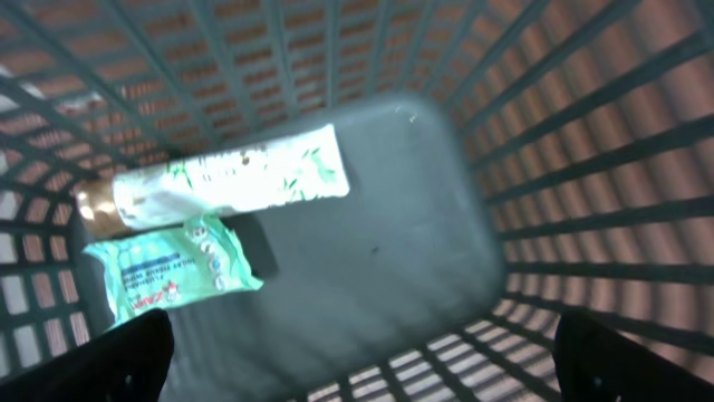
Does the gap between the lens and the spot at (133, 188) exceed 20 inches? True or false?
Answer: False
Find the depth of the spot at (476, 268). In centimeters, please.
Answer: ~34.0 centimeters
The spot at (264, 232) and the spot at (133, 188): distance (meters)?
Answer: ~0.110 meters
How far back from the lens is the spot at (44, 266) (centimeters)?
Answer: ~26.8 centimeters
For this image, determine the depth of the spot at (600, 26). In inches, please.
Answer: ~6.6 inches
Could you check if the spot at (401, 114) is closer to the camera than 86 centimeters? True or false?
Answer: True
